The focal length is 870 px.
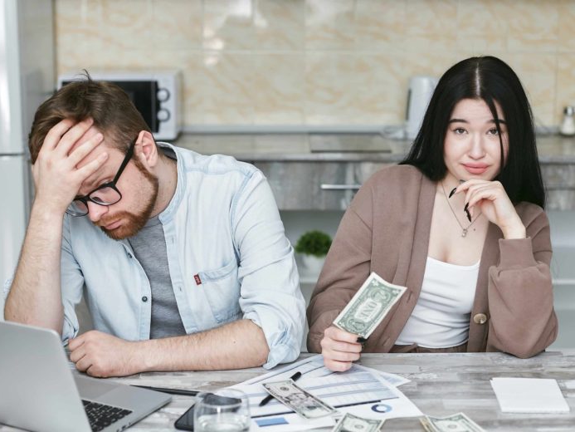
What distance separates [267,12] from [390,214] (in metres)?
2.04

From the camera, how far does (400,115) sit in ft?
13.4

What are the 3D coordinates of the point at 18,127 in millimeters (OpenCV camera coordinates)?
(-1076, -354, 3479)

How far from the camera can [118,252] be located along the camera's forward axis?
1.97 meters

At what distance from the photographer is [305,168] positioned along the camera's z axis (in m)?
3.53

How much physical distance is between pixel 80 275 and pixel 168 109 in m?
1.83

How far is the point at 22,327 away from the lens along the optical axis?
1370 millimetres

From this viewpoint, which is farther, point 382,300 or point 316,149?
point 316,149

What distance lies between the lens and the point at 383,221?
2.17m

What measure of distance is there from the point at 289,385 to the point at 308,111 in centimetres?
257

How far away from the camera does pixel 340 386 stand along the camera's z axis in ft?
5.41

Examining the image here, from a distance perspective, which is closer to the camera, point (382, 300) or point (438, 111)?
point (382, 300)

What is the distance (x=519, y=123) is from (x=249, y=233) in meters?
0.72

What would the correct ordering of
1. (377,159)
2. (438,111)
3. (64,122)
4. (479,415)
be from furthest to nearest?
1. (377,159)
2. (438,111)
3. (64,122)
4. (479,415)

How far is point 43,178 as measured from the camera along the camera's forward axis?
1819 millimetres

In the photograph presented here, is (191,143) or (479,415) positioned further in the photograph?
(191,143)

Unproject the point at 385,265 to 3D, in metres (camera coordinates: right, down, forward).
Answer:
(0.24, 0.12, 2.15)

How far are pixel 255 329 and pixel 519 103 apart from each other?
874 millimetres

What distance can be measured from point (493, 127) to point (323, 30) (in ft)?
6.58

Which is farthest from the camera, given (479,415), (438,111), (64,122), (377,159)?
(377,159)

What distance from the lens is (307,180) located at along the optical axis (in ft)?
11.6

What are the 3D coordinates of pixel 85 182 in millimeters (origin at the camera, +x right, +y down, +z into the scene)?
(-423, -70, 1815)

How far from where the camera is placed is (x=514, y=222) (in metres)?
2.00
